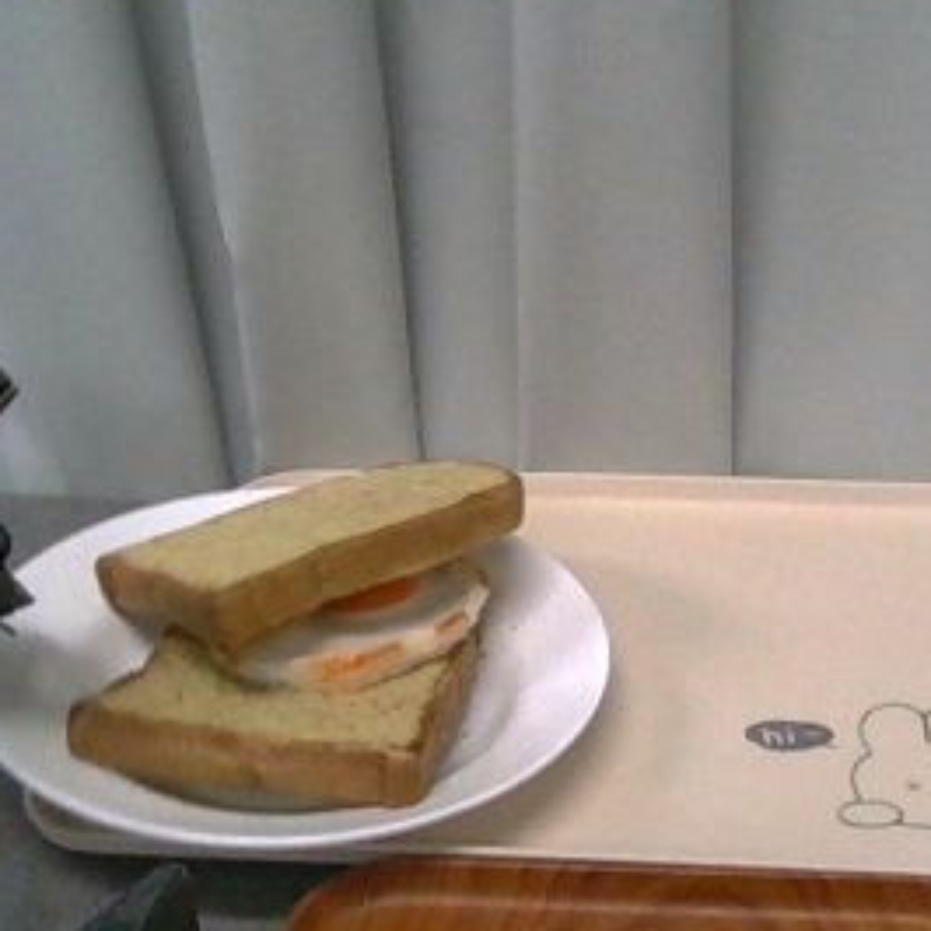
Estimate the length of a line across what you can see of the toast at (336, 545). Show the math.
Physical span ≈ 15.5 cm
Edge pixels: (130, 618), (520, 481)
Apparent span = sqrt((520 - 130)^2 + (618 - 481)^2) = 413 px
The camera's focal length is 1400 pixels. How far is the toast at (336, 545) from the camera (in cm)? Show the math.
Distance from the camera = focal length * physical span / apparent span = 1400 * 15.5 / 413 = 52.5 cm
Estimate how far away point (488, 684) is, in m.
0.54
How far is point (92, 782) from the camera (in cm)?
46.8
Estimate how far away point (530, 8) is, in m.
0.54
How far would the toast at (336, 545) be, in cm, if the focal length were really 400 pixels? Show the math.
Distance from the camera = focal length * physical span / apparent span = 400 * 15.5 / 413 = 15.0 cm
